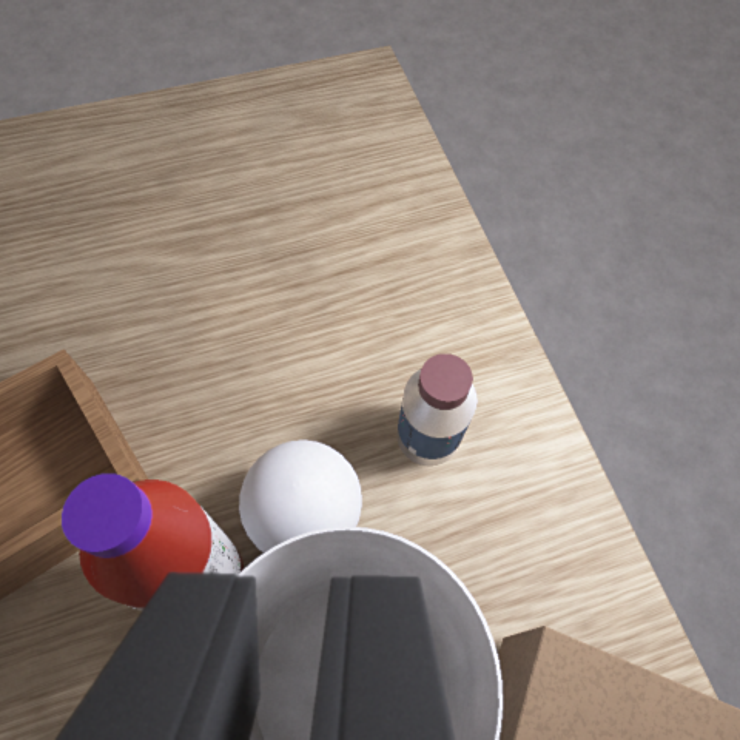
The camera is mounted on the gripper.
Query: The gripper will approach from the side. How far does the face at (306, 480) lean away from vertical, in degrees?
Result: 81
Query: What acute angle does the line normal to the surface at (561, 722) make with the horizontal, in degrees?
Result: 90
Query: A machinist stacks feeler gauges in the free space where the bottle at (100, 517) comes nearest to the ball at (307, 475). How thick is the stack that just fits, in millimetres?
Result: 11
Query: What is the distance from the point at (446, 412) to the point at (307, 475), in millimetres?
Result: 87
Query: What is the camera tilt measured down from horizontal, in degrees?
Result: 64
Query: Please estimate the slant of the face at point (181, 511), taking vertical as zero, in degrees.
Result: 24
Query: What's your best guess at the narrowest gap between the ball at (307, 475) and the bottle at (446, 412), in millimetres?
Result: 42
